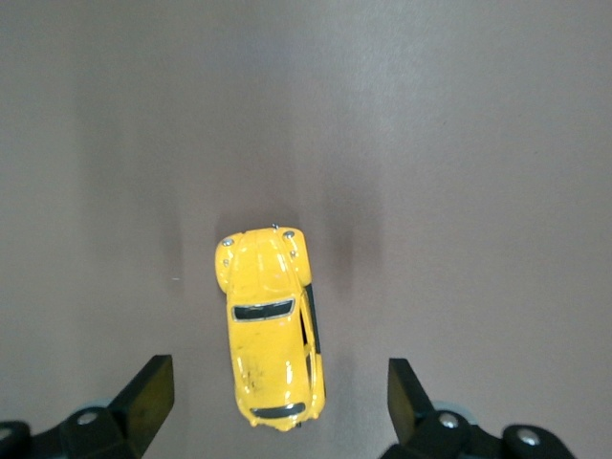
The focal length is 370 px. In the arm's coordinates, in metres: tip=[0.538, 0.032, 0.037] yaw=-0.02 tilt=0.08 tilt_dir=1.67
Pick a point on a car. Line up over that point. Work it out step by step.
Car: at (270, 323)
Spot straight below the gripper: (284, 365)
Gap right in the picture ~ -0.005 m
Gap up in the picture ~ 0.020 m
Picture right, in the arm's axes = (cos(yaw), sin(yaw)) = (cos(-0.02), sin(-0.02)) = (1.000, -0.020)
Picture up, in the arm's axes = (-sin(yaw), cos(yaw)) = (0.020, 1.000)
Move = gap right * picture right + gap up * picture up = -0.005 * (1.000, -0.020) + 0.020 * (0.020, 1.000) = (-0.005, 0.020) m
New position = tip + move = (0.538, 0.032) + (-0.005, 0.020) = (0.533, 0.052) m
Length of the move = sqrt((-0.005)**2 + 0.020**2) = 0.021 m
Lined up to begin with (within 0.02 m)? 0.021 >= 0.02, so no
